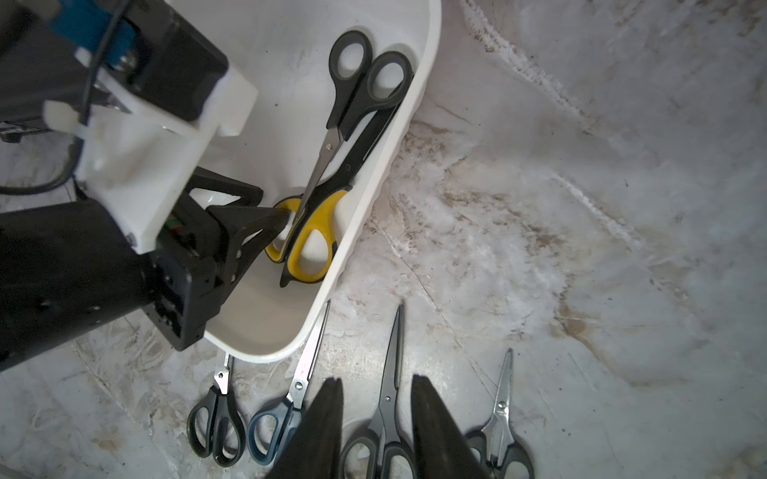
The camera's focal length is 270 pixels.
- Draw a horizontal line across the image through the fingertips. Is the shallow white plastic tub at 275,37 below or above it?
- Above.
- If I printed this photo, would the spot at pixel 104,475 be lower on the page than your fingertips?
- Yes.
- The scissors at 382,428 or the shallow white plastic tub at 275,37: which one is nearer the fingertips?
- The scissors.
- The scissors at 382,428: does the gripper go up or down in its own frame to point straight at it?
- Down.
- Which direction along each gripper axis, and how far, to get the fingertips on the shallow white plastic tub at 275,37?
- Left 0.084 m, up 0.126 m and forward 0.196 m.
